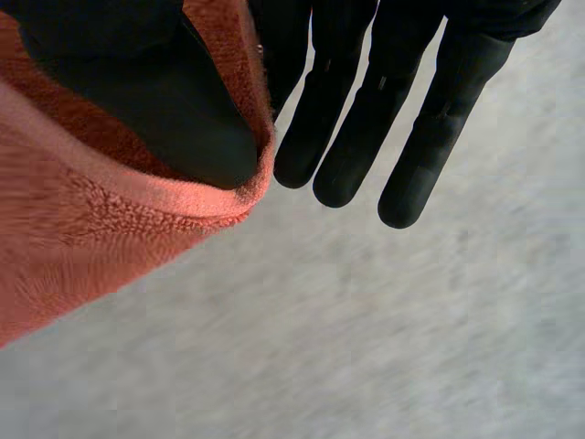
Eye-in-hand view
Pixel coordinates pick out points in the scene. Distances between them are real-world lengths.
From the point at (269, 425), how far is the point at (447, 425)? No need to be exact. Tell me briefly.
About 13 inches, straight-line.
From the point at (271, 286), how far is the point at (338, 392)? No need to be exact. Tell me briefly.
About 8 inches, straight-line.
From the point at (89, 403), how far is the point at (343, 351)? No need to be exact. Tell me briefly.
About 15 inches, straight-line.
Quick one: depth of the point at (447, 425)? No need to be exact. Tell me briefly.
It's about 25 inches away.
How far away from the viewer does the point at (89, 403) sit? No need to be exact. Tell me briefly.
Close to 19 inches.
Where along the depth axis is the point at (122, 370), counting from the camera? No need to be exact. Tell me briefly.
20 inches or so.
